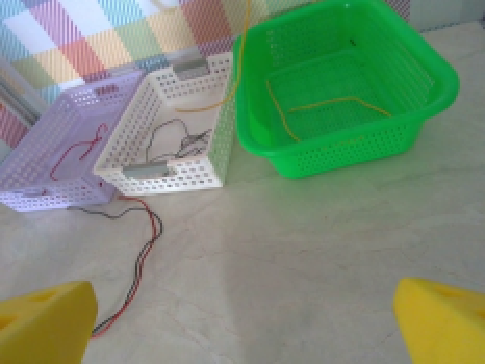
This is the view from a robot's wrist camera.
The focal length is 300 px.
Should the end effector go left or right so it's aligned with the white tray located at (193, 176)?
Left.
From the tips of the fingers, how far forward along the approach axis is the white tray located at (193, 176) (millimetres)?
343 millimetres.
